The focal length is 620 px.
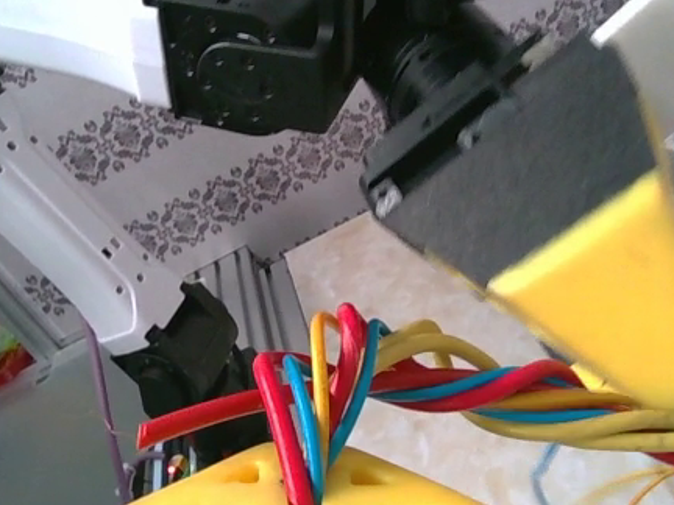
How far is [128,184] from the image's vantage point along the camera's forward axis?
731 millimetres

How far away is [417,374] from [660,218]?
0.048 metres

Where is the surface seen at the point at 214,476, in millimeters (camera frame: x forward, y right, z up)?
(80, -16, -29)

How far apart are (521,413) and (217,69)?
187 millimetres

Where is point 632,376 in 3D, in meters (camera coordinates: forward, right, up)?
(0.110, 0.052, -0.022)

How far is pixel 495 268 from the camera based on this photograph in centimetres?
11.6

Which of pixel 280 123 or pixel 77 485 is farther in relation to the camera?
pixel 77 485

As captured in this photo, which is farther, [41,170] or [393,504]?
[41,170]

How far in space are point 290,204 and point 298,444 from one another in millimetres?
720

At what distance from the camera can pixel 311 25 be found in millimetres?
242

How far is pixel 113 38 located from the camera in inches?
10.22

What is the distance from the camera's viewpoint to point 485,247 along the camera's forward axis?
0.119 m

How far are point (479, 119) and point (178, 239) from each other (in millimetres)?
680

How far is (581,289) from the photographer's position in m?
0.109

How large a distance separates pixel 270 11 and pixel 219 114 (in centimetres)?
5.1

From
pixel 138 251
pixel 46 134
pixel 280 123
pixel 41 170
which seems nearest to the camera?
pixel 280 123

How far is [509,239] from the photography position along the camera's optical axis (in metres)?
0.117

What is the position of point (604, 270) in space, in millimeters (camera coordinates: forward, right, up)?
(108, 46, -3)

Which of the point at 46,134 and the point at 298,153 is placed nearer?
the point at 46,134

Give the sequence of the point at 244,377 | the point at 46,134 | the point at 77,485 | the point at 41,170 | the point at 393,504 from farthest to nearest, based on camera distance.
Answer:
the point at 46,134 > the point at 77,485 > the point at 244,377 > the point at 41,170 > the point at 393,504

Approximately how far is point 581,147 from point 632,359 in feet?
0.129

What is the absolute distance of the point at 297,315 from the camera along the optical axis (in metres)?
0.649

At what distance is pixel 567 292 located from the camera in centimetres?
11.0
